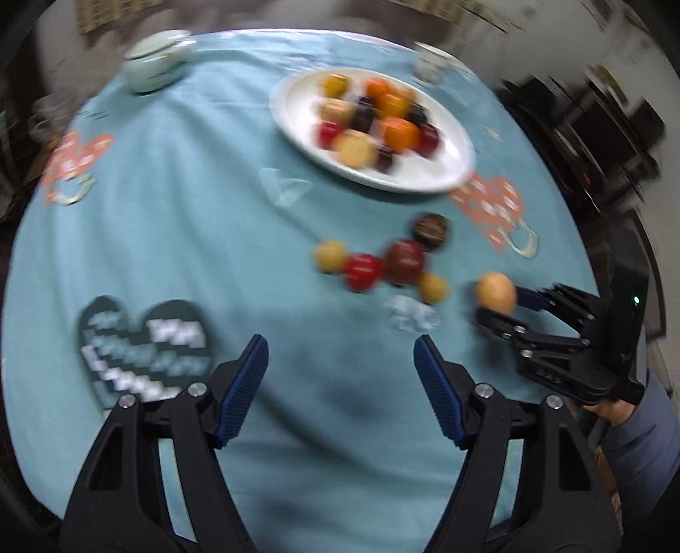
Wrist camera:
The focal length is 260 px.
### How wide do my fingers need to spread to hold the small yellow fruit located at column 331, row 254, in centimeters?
Approx. 2.6 cm

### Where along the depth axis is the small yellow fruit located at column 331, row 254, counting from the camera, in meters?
Approx. 0.204 m

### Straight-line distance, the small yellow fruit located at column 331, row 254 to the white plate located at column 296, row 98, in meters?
Approx. 0.221 m

